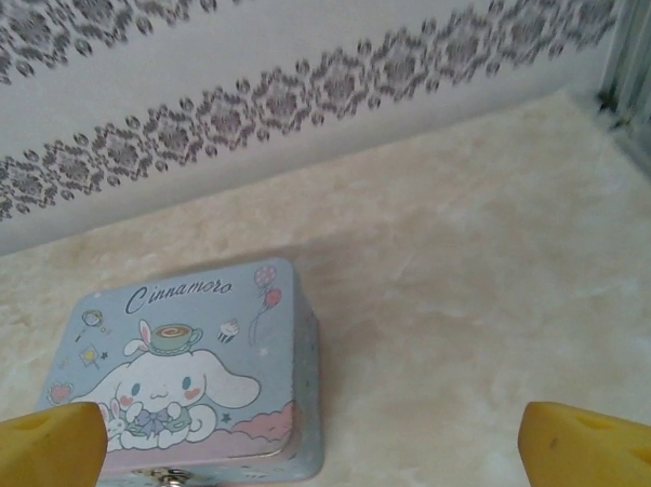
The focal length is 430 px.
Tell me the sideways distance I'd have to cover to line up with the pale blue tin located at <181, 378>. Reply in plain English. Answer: Approximately 78 mm left.
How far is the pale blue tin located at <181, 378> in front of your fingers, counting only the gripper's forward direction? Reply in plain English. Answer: 132 mm along the approach axis.
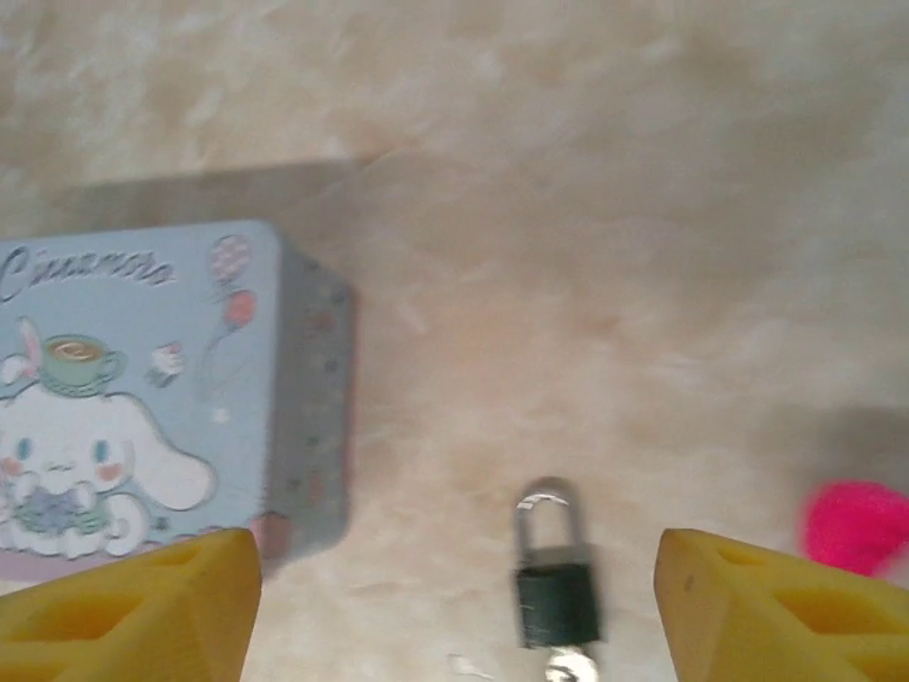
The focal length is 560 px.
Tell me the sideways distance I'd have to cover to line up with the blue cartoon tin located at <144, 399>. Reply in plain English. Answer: Approximately 111 mm left.
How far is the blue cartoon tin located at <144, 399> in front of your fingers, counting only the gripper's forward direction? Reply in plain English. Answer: 101 mm along the approach axis.
